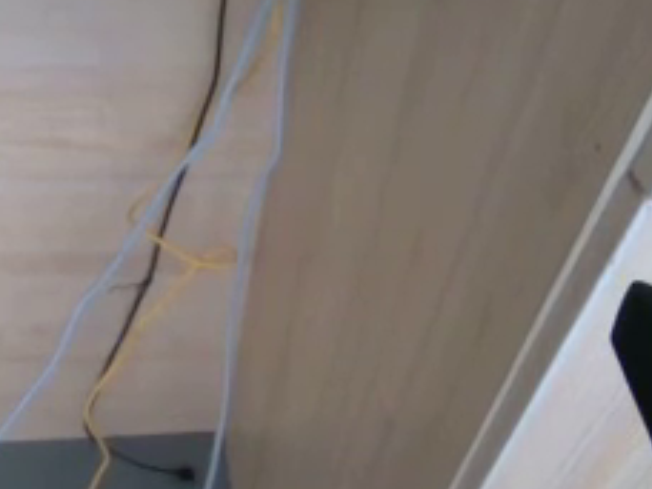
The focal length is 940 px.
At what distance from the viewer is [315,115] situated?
0.80 m

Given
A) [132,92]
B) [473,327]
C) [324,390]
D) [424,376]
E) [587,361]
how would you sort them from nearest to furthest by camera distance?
[587,361]
[473,327]
[424,376]
[324,390]
[132,92]

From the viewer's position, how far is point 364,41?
0.69 m

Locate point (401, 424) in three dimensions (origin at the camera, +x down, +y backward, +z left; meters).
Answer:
(0.114, -0.609, -0.045)

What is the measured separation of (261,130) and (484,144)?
16.91 inches

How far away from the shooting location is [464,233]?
0.53 meters

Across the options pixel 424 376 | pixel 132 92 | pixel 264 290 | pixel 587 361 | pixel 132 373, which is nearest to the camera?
pixel 587 361

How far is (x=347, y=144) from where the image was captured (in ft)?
2.38

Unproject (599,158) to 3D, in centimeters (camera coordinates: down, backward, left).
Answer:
(-3.0, -40.1, -10.2)

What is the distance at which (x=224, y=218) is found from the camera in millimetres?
979

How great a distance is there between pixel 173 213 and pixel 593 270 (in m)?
0.61

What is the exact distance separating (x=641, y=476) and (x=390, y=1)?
321 millimetres

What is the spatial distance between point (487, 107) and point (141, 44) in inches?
16.91

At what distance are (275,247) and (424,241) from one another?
0.37 meters

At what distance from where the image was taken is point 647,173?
14.95 inches

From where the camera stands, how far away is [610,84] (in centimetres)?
39.7

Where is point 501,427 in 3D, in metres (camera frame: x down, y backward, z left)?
(0.091, -0.487, -0.084)

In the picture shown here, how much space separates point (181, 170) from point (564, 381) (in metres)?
0.56

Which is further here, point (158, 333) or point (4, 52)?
point (158, 333)

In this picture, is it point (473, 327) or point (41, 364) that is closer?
point (473, 327)

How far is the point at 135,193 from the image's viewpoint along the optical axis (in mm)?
946

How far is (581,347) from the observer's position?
1.434 feet
